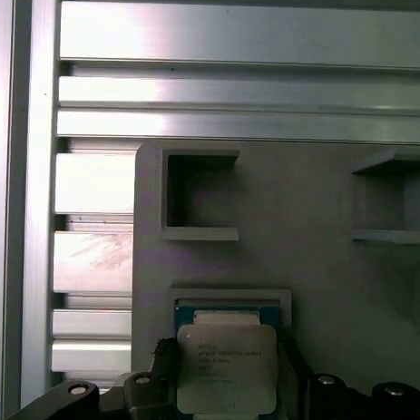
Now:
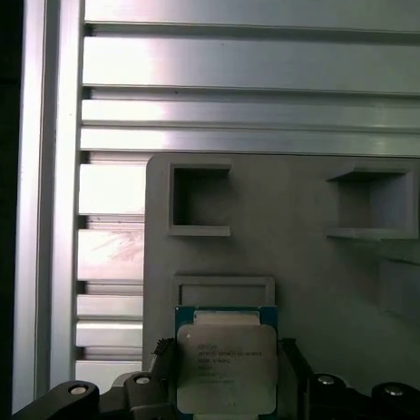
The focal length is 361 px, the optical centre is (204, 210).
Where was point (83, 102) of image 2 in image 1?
[61, 79]
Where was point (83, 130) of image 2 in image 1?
[60, 112]
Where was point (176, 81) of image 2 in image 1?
[172, 54]
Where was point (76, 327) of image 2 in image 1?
[52, 347]
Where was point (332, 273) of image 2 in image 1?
[359, 284]
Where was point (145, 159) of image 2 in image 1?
[134, 147]
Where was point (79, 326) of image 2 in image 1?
[55, 346]
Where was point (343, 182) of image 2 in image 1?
[371, 175]
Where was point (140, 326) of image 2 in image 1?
[127, 346]
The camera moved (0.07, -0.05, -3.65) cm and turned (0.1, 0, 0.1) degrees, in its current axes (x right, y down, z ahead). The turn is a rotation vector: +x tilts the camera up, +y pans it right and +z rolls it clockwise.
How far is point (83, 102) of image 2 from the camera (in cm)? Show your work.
Same point in image 1: (61, 79)
Lens distortion: small
With the camera's turn undone = (61, 79) rotated by (-0.1, 0, -0.1) degrees = (61, 80)
Disparity in x = 61 − 83 = -22 px
Pixels from centre = 61 − 204 = -143 px
Depth = (focal length × move right − pixels from centre × move ahead) / disparity = (361 × 0.07 − (-143) × (-3.65)) / (-22) = (25.27 − 521.95) / (-22) = -496.68 / (-22) = 22.6 cm
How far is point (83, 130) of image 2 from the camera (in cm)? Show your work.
Same point in image 1: (60, 112)
Lens distortion: small
With the camera's turn undone = (60, 112) rotated by (-0.1, 0, -0.1) degrees = (60, 113)
Disparity in x = 60 − 83 = -23 px
Pixels from centre = 60 − 204 = -144 px
Depth = (focal length × move right − pixels from centre × move ahead) / disparity = (361 × 0.07 − (-144) × (-3.65)) / (-23) = (25.27 − 525.6) / (-23) = -500.33 / (-23) = 21.8 cm
